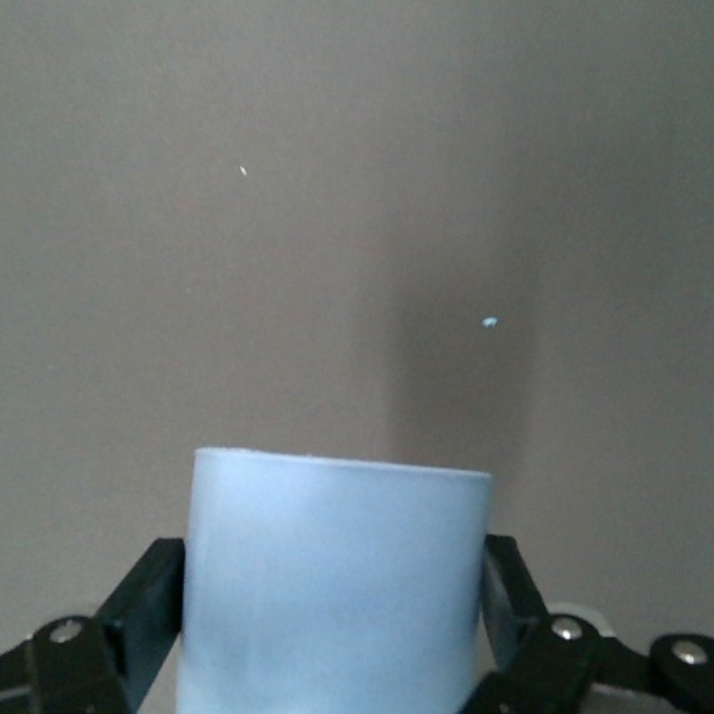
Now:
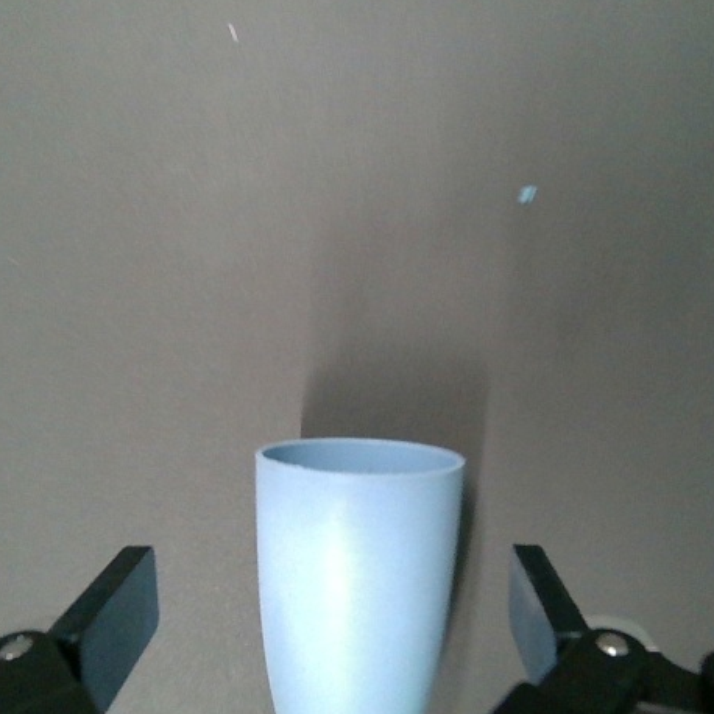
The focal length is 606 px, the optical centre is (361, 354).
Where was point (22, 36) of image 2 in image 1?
[46, 158]
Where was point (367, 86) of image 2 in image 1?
[355, 212]
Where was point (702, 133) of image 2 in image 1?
[641, 261]
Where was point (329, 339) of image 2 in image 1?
[320, 436]
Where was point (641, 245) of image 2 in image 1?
[586, 358]
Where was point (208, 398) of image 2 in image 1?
hidden
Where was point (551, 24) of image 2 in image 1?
[516, 160]
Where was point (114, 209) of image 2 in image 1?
[131, 318]
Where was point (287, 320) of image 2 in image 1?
[284, 419]
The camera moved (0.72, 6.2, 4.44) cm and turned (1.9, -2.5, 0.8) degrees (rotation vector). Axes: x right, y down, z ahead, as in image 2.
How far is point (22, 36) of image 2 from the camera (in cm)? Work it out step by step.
Match in image 1: (46, 158)
Lens distortion: small
Corrected for the turn = (46, 158) rotated by (-1.9, 2.5, -0.8) degrees = (79, 188)
Disparity in y = 188 − 36 = 152 px
Pixels from centre = 188 − 354 = -166 px
Depth = (focal length × move down − pixels from centre × move ahead) / disparity = (606 × 6.2 − (-166) × 4.44) / 152 = (3757.2 − (-737.04)) / 152 = 4494.24 / 152 = 29.6 cm
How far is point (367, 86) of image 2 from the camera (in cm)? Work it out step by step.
Match in image 1: (355, 212)
Lens distortion: small
Corrected for the turn = (355, 212) rotated by (-1.9, 2.5, -0.8) degrees = (380, 233)
Disparity in y = 233 − 86 = 147 px
Pixels from centre = 233 − 354 = -121 px
Depth = (focal length × move down − pixels from centre × move ahead) / disparity = (606 × 6.2 − (-121) × 4.44) / 147 = (3757.2 − (-537.24)) / 147 = 4294.44 / 147 = 29.2 cm
